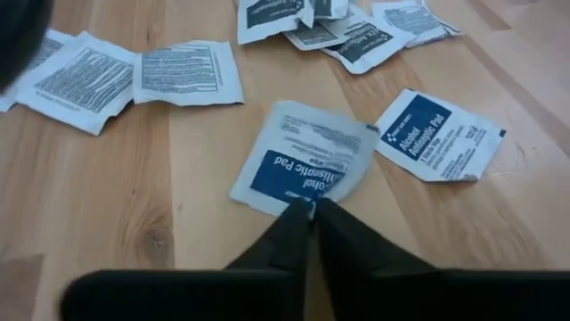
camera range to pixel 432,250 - 3.5 inches
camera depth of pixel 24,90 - 4.7 inches
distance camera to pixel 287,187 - 4.0 inches
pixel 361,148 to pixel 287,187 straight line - 1.2 inches
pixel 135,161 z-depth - 4.0 inches
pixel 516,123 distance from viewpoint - 4.7 inches
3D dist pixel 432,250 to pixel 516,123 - 2.9 inches
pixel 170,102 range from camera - 4.4 inches
